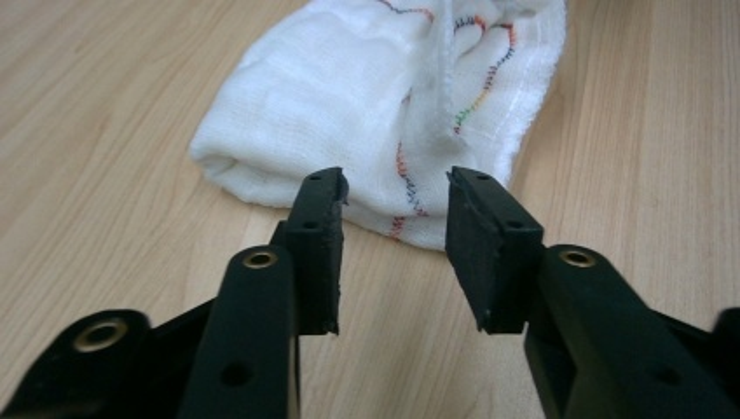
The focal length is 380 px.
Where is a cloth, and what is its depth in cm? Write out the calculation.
Pixel: (390, 89)
Edges: (243, 59), (524, 132)
Size in pixels = sqrt((524 - 243)^2 + (132 - 59)^2) = 290 px
True size: about 12.8 cm
Depth = focal length * true size / size in pixels = 380 * 12.8 / 290 = 16.8 cm
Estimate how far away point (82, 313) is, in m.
0.161
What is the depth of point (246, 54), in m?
0.173
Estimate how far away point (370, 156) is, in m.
0.150
